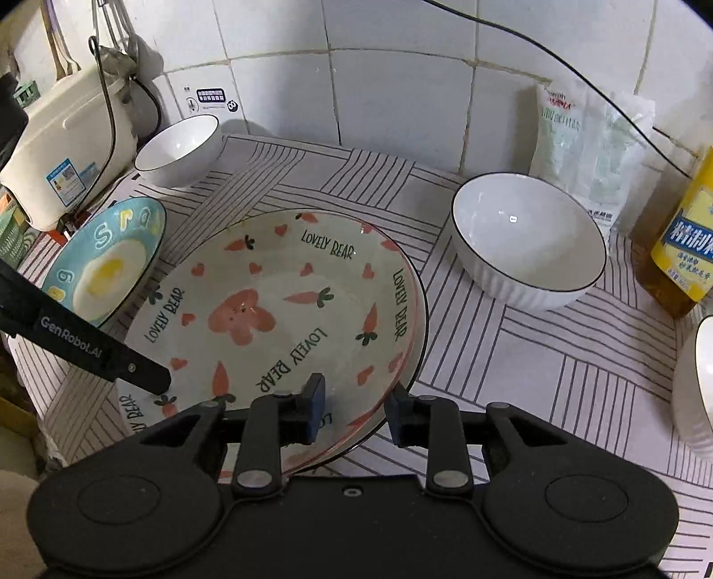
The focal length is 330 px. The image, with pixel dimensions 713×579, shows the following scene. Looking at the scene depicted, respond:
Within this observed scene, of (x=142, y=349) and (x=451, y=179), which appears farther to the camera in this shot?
(x=451, y=179)

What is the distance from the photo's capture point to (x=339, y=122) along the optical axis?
0.346 metres

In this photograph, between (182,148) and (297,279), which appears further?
(182,148)

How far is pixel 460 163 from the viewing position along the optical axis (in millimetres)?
319

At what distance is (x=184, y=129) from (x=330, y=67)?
21.7cm

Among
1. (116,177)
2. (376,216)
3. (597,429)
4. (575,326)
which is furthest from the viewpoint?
(116,177)

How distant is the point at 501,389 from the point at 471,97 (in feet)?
0.857

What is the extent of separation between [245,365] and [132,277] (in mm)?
193

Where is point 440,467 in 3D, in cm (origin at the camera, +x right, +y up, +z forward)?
(1.8, -3.2, 6.1)

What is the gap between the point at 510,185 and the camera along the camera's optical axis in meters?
0.230

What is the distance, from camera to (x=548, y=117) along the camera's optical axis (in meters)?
0.199

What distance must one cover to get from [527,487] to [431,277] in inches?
8.41

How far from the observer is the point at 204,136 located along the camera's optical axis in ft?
1.160

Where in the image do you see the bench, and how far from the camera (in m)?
(557,356), 0.208 m

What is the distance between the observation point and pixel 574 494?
0.045m

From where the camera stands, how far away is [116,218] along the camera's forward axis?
1.060ft

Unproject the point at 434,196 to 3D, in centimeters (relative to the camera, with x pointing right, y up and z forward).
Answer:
(8.0, 11.2, 30.5)

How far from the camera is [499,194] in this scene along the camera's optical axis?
0.233m
